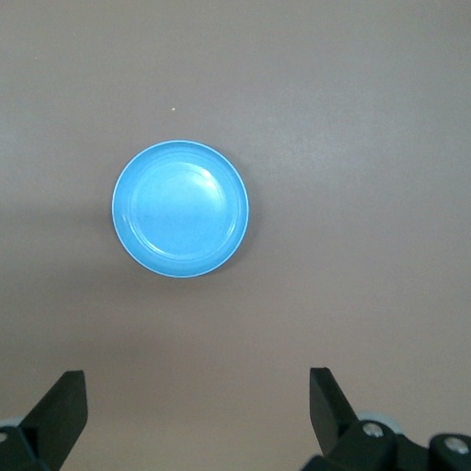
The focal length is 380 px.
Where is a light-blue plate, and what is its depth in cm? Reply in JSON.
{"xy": [180, 203], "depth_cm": 55.8}
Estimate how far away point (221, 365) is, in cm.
60.2
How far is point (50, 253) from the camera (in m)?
0.584
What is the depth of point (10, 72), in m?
0.544
